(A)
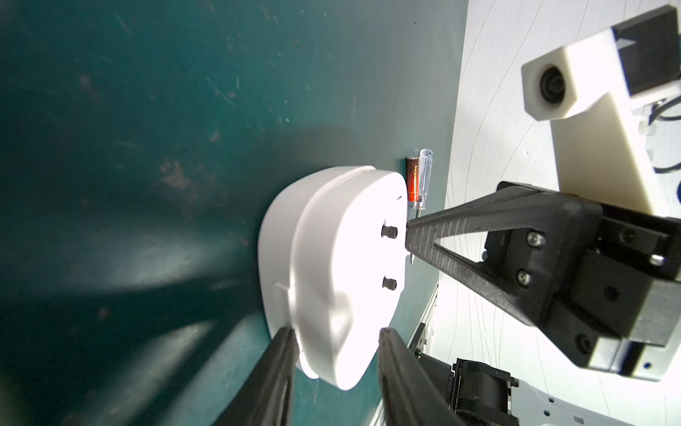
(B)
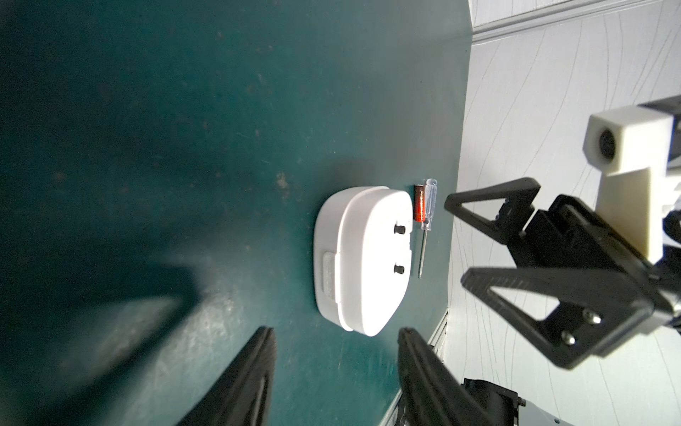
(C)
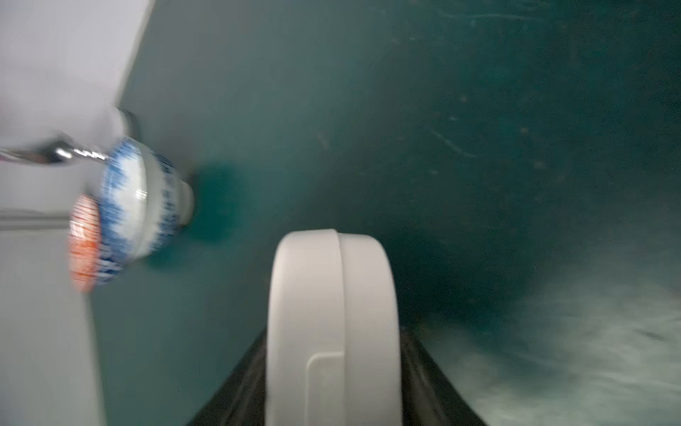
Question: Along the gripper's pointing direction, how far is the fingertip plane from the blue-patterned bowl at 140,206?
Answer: 12.8cm.

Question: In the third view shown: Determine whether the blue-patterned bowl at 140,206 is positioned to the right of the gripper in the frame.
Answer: No.

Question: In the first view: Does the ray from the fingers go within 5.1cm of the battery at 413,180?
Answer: No.

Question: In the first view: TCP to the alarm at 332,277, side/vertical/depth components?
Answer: Left by 0.2cm, up by 3.1cm, forward by 0.1cm.

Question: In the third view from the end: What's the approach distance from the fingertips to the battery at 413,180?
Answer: 19.0cm.

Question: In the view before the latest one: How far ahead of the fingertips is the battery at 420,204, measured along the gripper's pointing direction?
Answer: 22.8cm.

